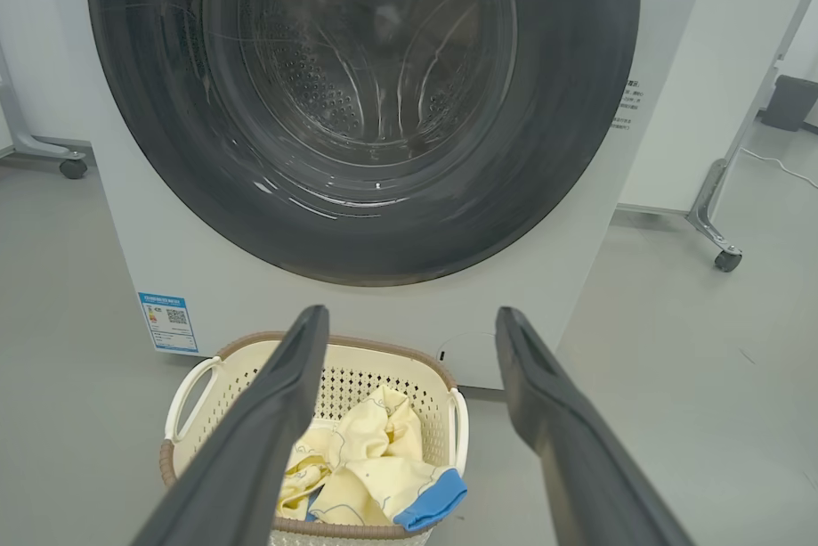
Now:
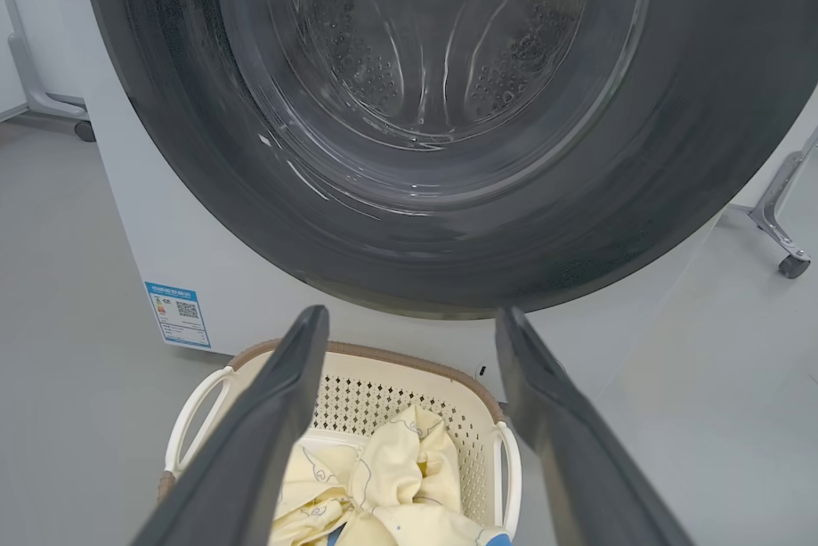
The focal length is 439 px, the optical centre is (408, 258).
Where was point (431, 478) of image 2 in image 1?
[397, 442]
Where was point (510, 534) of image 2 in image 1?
[459, 469]
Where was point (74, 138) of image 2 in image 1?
[59, 176]
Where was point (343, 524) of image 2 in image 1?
[321, 485]
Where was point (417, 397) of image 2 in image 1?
[384, 379]
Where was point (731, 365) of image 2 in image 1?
[670, 348]
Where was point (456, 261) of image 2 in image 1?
[407, 253]
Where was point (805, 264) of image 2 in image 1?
[737, 257]
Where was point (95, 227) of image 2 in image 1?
[85, 255]
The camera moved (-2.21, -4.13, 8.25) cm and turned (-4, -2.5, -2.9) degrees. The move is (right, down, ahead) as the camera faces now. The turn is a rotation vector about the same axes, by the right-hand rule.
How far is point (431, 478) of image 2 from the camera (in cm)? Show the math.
Match in image 1: (397, 442)
Lens distortion: small
With the camera's turn undone = (397, 442) rotated by (4, 2.5, 2.9) degrees = (408, 407)
Disparity in y = 407 - 478 = -71 px
Pixels from centre = 407 - 258 = 149 px
Depth = (focal length * move down - pixels from centre * move ahead) / disparity = (439 * (-4.13) - 149 * 8.25) / (-71) = (-1813.07 - 1229.25) / (-71) = -3042.32 / (-71) = 42.8 cm
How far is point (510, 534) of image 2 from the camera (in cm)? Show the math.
Match in image 1: (459, 469)
Lens distortion: small
With the camera's turn undone = (459, 469) rotated by (4, 2.5, 2.9) degrees = (467, 436)
Disparity in y = 436 - 534 = -98 px
Pixels from centre = 436 - 258 = 178 px
Depth = (focal length * move down - pixels from centre * move ahead) / disparity = (439 * (-4.13) - 178 * 8.25) / (-98) = (-1813.07 - 1468.5) / (-98) = -3281.57 / (-98) = 33.5 cm
